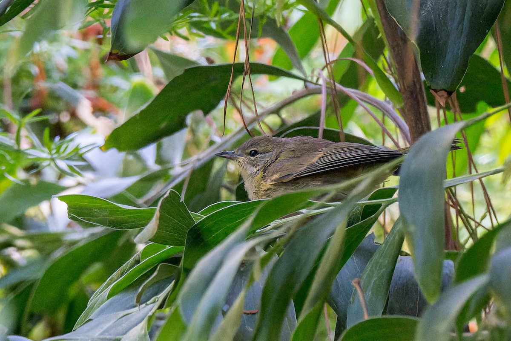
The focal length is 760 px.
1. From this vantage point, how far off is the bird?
13 inches
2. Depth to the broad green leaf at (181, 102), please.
12 inches
